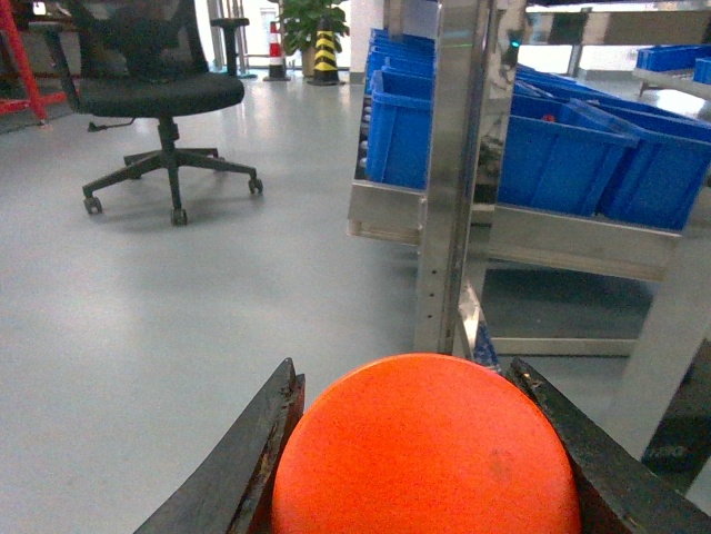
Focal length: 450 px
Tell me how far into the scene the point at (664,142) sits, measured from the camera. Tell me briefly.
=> The distance between the lens and the point at (664,142) is 79.4 cm.
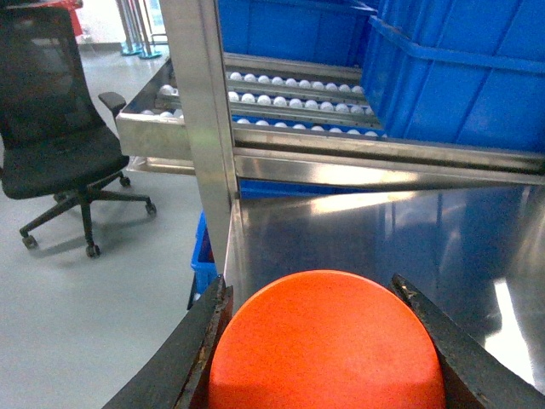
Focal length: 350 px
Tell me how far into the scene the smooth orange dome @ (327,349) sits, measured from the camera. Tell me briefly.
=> The distance between the lens and the smooth orange dome @ (327,349) is 6.6 cm.
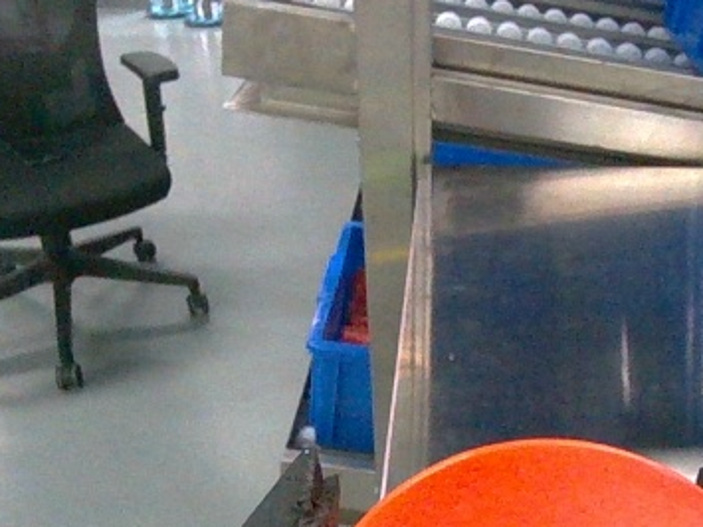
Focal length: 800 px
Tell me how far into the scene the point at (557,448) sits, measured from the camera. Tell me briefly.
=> The distance between the lens and the point at (557,448) is 7.1 cm.
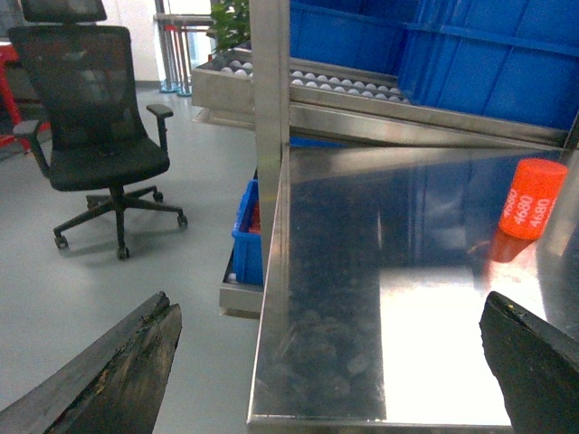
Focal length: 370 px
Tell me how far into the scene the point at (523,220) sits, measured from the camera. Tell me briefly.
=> The distance between the lens and the point at (523,220) is 41.9 cm.
